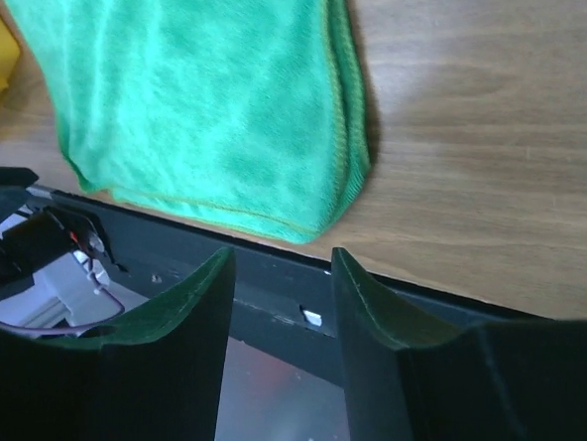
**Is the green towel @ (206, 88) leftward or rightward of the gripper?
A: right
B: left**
B: left

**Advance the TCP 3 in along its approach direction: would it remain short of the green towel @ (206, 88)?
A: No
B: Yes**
B: Yes

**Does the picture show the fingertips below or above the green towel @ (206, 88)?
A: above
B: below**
B: below

